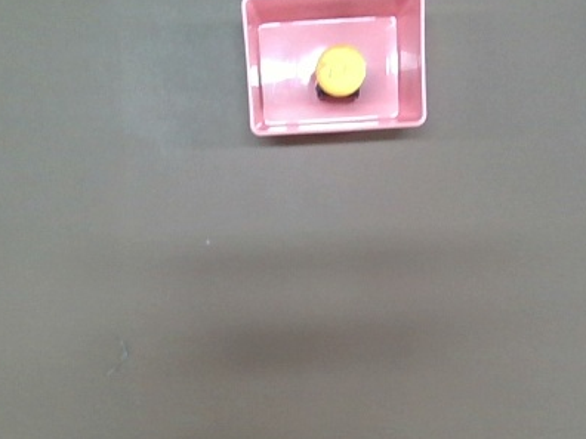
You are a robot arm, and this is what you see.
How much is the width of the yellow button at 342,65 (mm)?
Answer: Approx. 39 mm.
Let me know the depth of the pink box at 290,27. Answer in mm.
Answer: Approx. 512 mm.
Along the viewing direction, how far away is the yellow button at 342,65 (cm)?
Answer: Approx. 44.6 cm.
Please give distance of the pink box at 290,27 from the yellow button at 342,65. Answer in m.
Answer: Approx. 0.097 m.
